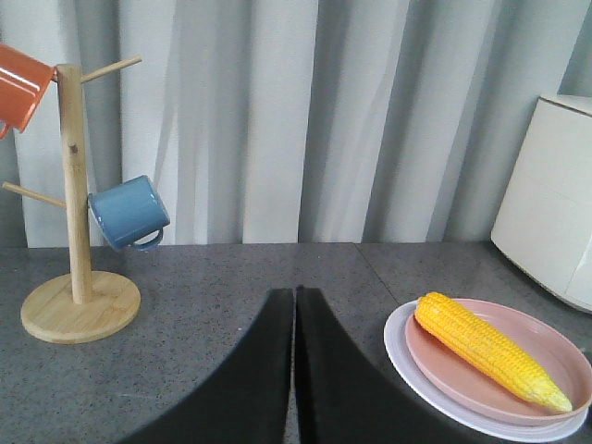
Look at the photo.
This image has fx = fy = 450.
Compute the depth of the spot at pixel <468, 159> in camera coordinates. Around 84.6 cm.
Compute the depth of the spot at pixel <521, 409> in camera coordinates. Around 47.6 cm.
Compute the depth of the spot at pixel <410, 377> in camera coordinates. Around 47.5 cm.
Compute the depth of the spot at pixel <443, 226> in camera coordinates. Around 89.2 cm.
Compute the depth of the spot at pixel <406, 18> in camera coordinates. Around 66.1 cm.
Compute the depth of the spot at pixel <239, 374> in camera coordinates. Around 7.4 cm.
